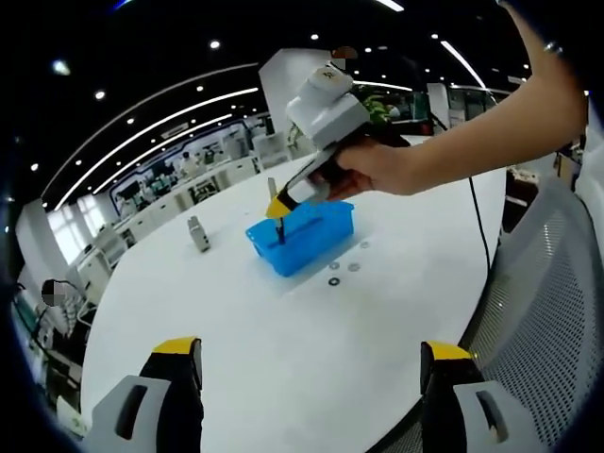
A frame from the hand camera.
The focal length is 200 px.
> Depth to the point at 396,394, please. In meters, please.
In camera coordinates, the point at 396,394 has a depth of 0.130 meters.
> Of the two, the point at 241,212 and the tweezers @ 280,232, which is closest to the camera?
Of the point at 241,212 and the tweezers @ 280,232, the lower depth value goes to the tweezers @ 280,232.
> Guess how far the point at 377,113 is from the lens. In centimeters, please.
In camera coordinates, the point at 377,113 has a depth of 58.0 centimeters.
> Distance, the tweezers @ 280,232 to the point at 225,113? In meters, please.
From the tweezers @ 280,232 to the point at 225,113 it is 5.794 meters.
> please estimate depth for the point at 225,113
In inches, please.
The point at 225,113 is at a depth of 165.4 inches.
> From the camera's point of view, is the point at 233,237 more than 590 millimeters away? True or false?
false
